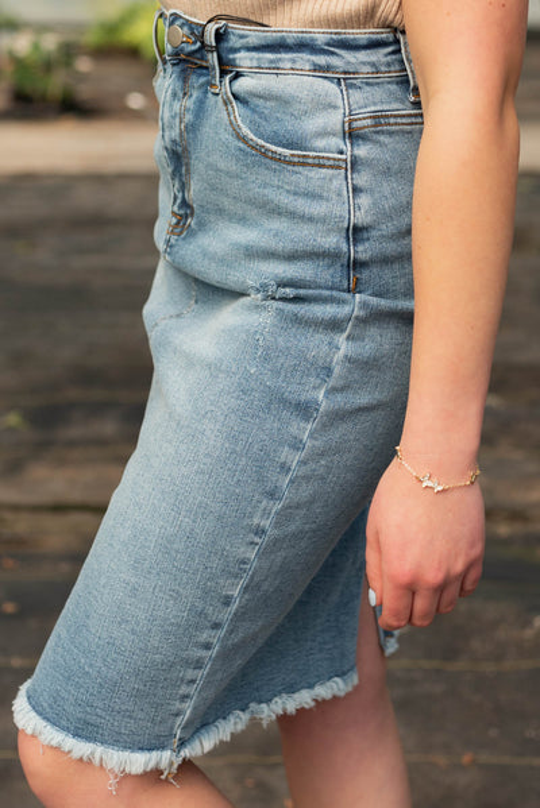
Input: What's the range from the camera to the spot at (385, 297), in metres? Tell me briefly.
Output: Around 1.28m.
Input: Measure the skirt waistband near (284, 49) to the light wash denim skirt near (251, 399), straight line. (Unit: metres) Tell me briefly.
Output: Looks like 0.29m.
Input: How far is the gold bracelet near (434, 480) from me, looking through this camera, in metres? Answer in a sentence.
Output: I'd say 1.21m.
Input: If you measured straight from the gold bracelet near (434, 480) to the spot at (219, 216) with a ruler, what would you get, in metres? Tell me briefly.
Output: Around 0.29m, point to point.
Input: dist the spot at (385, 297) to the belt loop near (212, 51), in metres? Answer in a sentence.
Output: I'd say 0.25m.
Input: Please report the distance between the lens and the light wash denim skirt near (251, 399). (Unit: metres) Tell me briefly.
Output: 1.26m.
